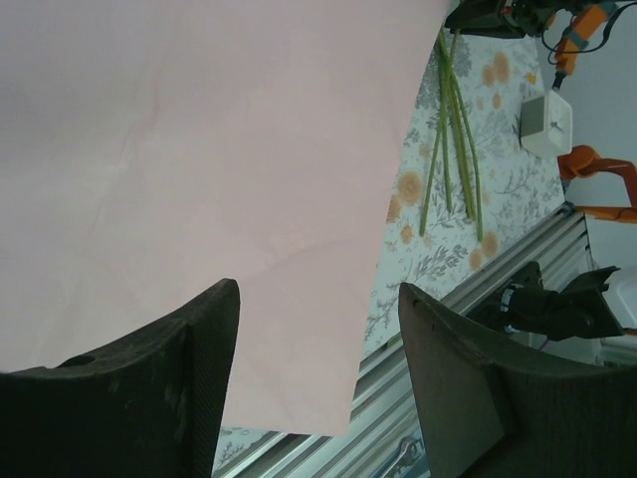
how far ahead of the gripper tips is the paper at pixel 193,143 along its axis
Answer in a sentence. -> Looking down the gripper's axis, the fingertips are behind the paper at pixel 193,143 by 17.8 cm.
side-to-side offset of the paper at pixel 193,143 from fingertips
Answer in a sentence. -> I need to move sideways to line up with the paper at pixel 193,143, and the move is 10.1 cm left.
